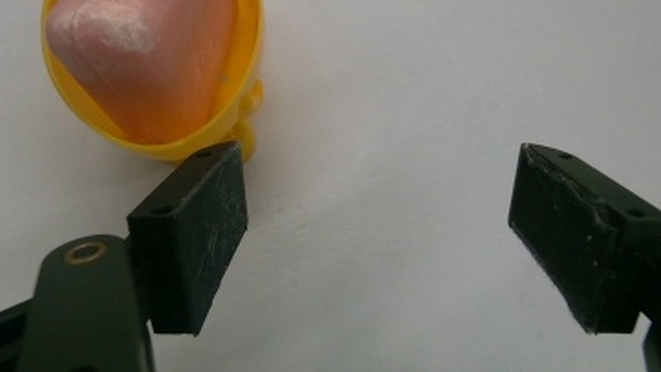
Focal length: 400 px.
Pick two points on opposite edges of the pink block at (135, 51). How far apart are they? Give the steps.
Real size ≈ 5.4 cm
Opposite edges: (52, 51), (226, 51)
Size in the image = 226 - 52 = 174 px
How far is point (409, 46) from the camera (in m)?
0.232
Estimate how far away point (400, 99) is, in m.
0.211
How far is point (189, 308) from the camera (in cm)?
7.8
